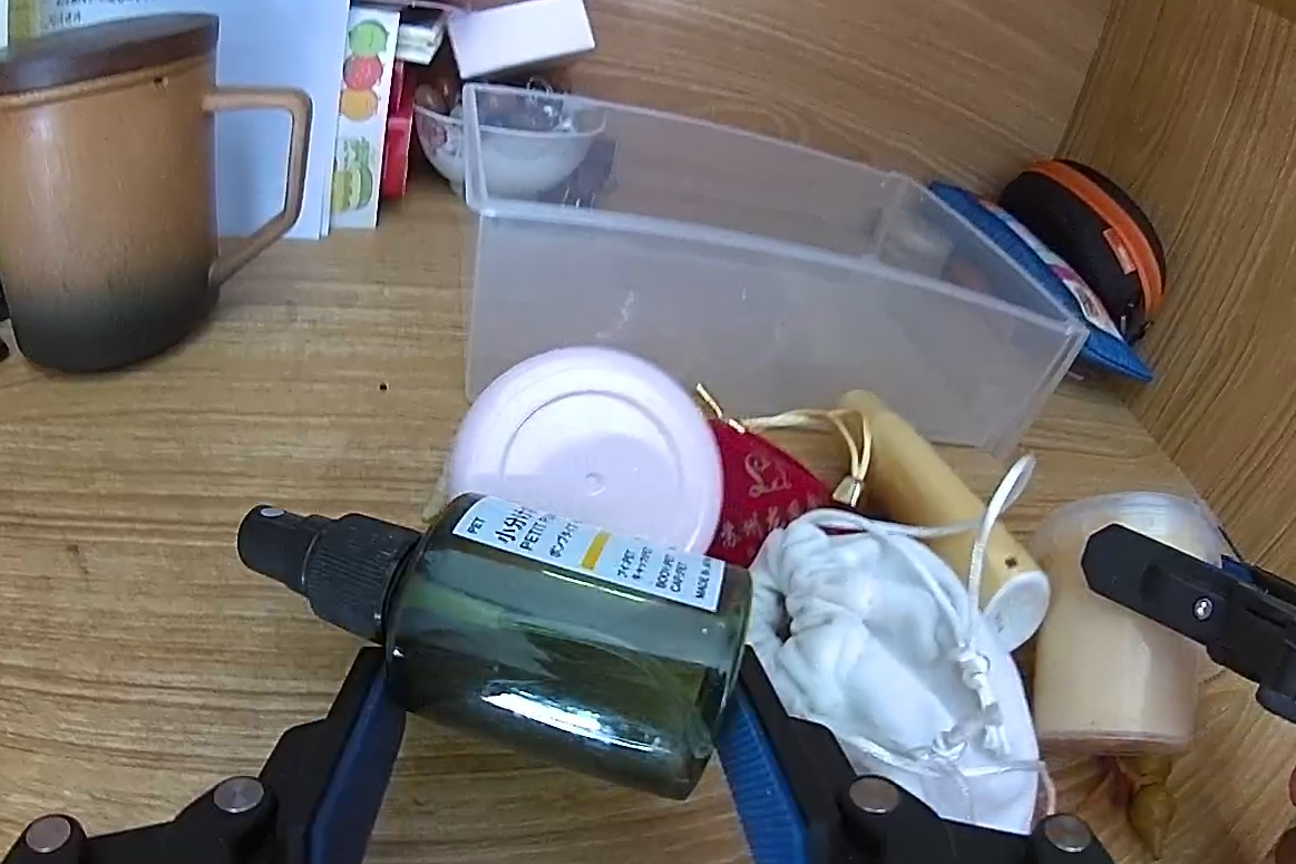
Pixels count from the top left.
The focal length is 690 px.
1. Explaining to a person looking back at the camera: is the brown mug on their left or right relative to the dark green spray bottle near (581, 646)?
right
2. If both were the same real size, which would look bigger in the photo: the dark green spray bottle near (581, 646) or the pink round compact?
the dark green spray bottle
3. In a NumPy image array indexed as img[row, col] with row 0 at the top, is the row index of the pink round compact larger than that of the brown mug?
yes
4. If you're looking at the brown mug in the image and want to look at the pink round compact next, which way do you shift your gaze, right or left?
right
